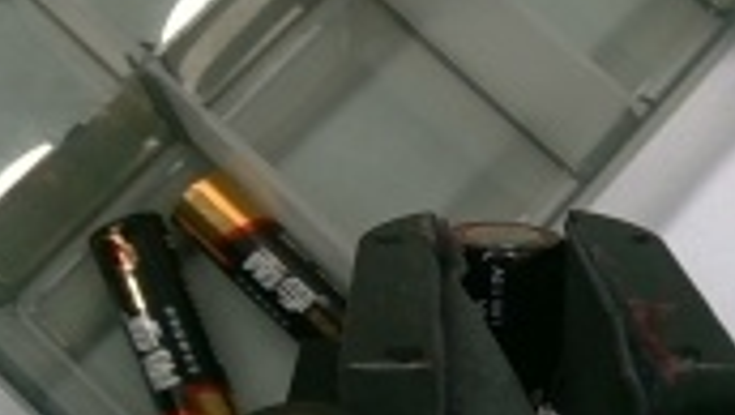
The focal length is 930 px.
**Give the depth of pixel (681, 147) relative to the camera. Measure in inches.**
That's 7.5 in.

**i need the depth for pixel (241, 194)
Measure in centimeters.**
Approximately 17.1 cm.

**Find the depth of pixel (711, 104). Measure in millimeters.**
I'd estimate 193 mm.

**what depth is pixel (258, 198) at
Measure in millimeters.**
Looks like 165 mm.

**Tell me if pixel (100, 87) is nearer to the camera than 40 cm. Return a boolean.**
true

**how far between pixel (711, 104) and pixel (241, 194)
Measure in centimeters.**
10.0 cm or so.

